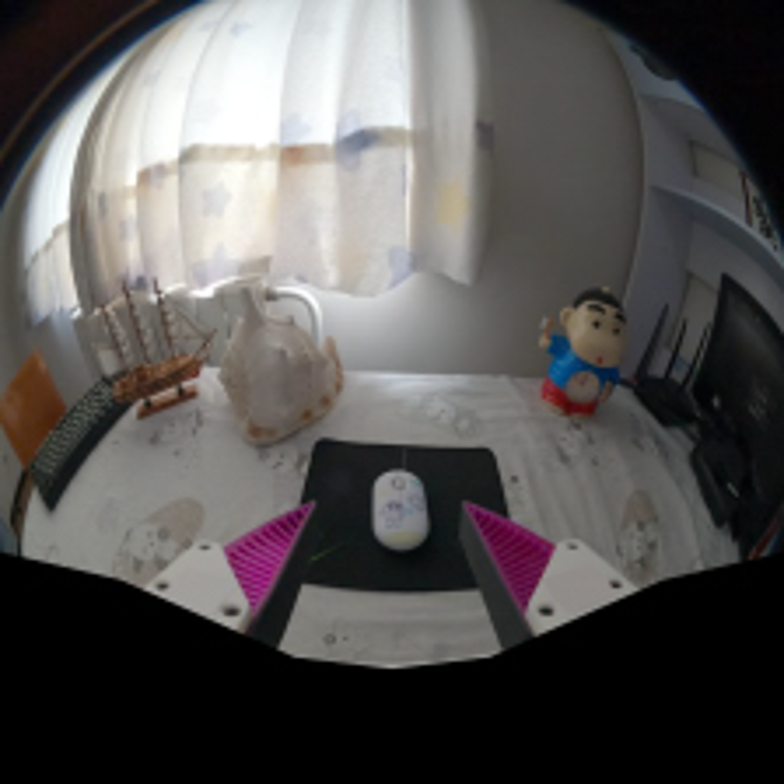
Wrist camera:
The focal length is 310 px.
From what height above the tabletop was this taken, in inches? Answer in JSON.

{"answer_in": 12.5}

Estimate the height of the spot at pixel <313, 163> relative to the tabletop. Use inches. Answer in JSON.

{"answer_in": 14.4}

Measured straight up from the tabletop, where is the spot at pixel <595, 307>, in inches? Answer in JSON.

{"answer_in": 7.9}

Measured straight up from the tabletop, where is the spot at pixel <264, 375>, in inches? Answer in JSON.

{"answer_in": 3.8}

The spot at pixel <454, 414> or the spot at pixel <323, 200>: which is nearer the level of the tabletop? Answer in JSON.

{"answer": "spot at pixel <454, 414>"}

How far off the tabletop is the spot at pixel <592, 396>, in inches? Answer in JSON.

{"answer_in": 2.1}

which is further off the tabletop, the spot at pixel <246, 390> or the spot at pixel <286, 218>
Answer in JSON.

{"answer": "spot at pixel <286, 218>"}

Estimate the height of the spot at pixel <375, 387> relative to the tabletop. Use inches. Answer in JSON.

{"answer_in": 0.0}

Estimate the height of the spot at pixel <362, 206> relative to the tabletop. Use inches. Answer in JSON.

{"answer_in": 10.9}

